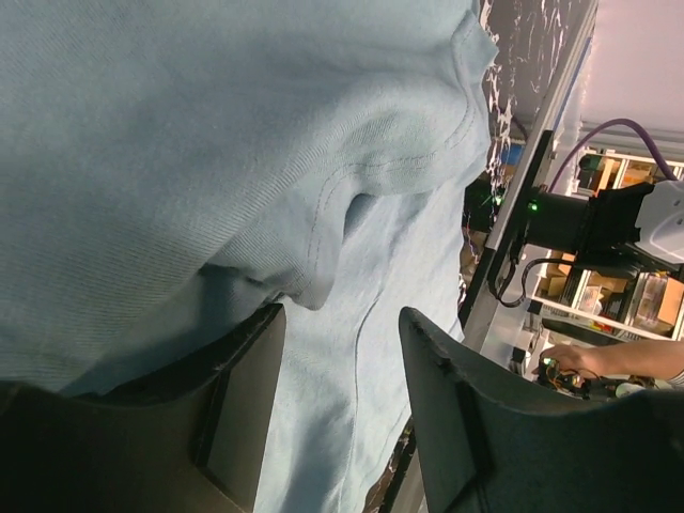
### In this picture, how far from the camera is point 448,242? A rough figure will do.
In this image, the depth of point 448,242 is roughly 12 in.

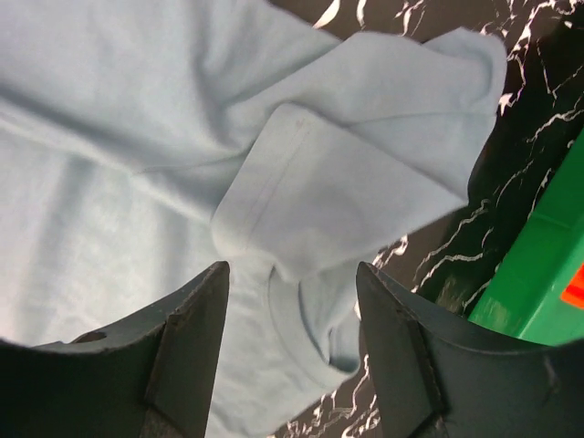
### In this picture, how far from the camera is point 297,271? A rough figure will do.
In this image, the depth of point 297,271 is roughly 9 in.

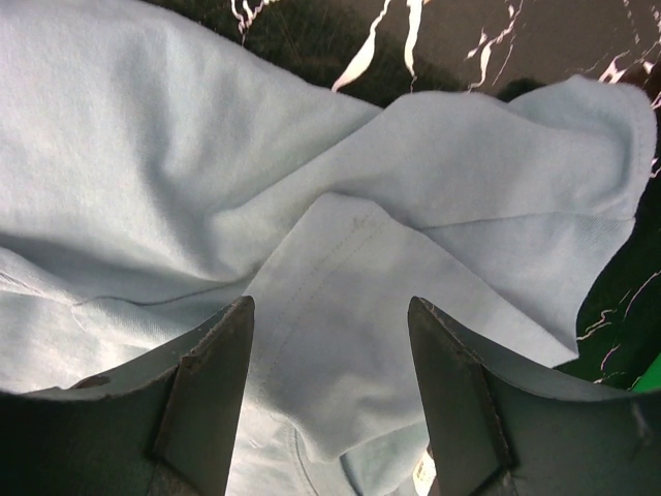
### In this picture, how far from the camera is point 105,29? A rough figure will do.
In this image, the depth of point 105,29 is roughly 5 in.

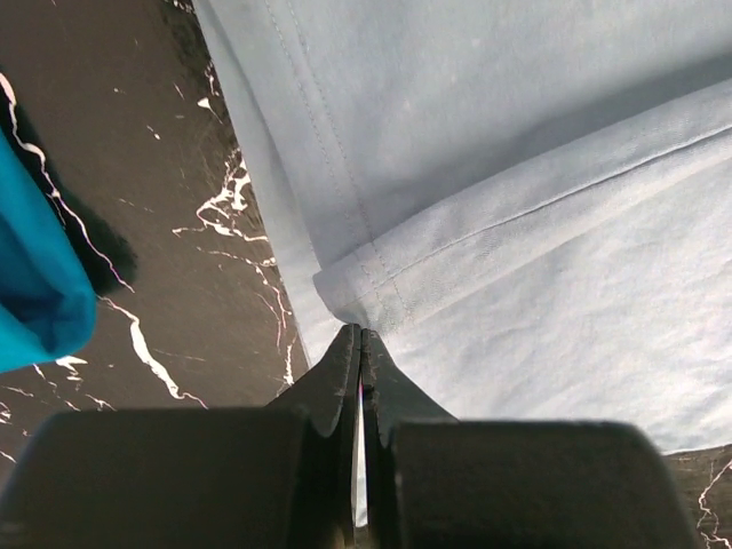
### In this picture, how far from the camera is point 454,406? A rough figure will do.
In this image, the depth of point 454,406 is roughly 9 in.

